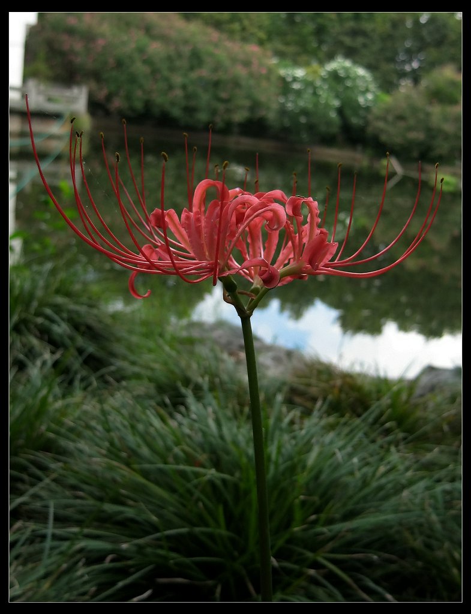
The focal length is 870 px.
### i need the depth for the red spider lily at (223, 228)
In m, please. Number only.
0.400

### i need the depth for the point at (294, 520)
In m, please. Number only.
0.593

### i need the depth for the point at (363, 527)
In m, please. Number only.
0.599

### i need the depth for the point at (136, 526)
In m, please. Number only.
0.600

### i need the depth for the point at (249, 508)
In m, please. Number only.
0.585

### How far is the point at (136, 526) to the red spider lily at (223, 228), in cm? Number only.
28.1

